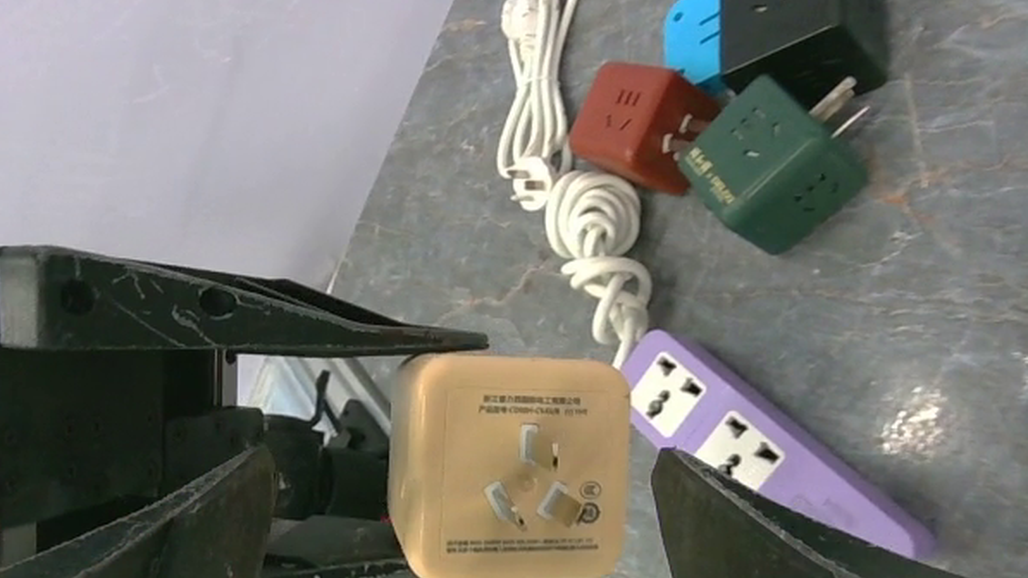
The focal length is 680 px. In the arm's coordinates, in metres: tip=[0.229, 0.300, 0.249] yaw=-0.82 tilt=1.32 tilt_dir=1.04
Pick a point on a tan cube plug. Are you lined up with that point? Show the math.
Tan cube plug: pixel (512, 468)
Spot straight below the gripper: (532, 474)
Offset right in the image ≈ -0.004 m
Offset up in the image ≈ 0.001 m
Image right, in the arm's axes = (cos(yaw), sin(yaw)) = (cos(-0.82), sin(-0.82)) = (0.682, -0.731)
Image up, in the arm's axes = (-sin(yaw), cos(yaw)) = (0.731, 0.682)
Move = offset right × image right + offset up × image up = -0.004 × (0.682, -0.731) + 0.001 × (0.731, 0.682) = (-0.002, 0.004) m
New position = tip + move = (0.229, 0.300) + (-0.002, 0.004) = (0.227, 0.304) m
Length of the move = √((-0.002)² + 0.004²) = 0.004 m
Lined up (within 0.02 m)? 0.004 < 0.02, so yes
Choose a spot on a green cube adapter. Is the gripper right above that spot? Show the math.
Green cube adapter: pixel (782, 160)
Spot straight below the gripper: (532, 474)
Offset right in the image ≈ 0.015 m
Offset up in the image ≈ 0.154 m
Image right, in the arm's axes = (cos(yaw), sin(yaw)) = (cos(-0.82), sin(-0.82)) = (0.682, -0.731)
Image up, in the arm's axes = (-sin(yaw), cos(yaw)) = (0.731, 0.682)
Move = offset right × image right + offset up × image up = 0.015 × (0.682, -0.731) + 0.154 × (0.731, 0.682) = (0.123, 0.094) m
New position = tip + move = (0.229, 0.300) + (0.123, 0.094) = (0.352, 0.394) m
Length of the move = √(0.123² + 0.094²) = 0.155 m
Lined up (within 0.02 m)? 0.155 ≥ 0.02, so no
